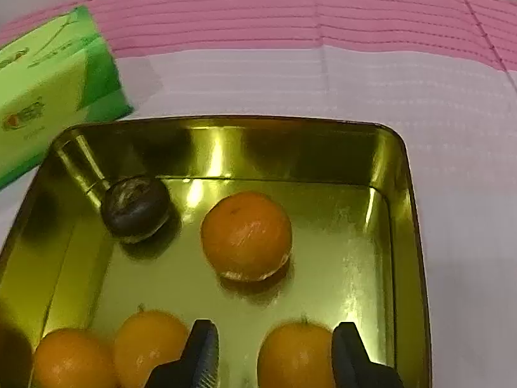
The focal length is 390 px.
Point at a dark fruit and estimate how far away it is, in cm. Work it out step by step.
Position in the image: (135, 205)
Opposite edges: (126, 178), (145, 238)
Size in the image = sqrt((145 - 126)**2 + (238 - 178)**2) = 63 px
Real size ~ 3.2 cm
Distance = focal length * real size / size in the image = 390 * 3.2 / 63 = 19.8 cm
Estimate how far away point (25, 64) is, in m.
0.198
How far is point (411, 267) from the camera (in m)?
0.142
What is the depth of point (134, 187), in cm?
18.8
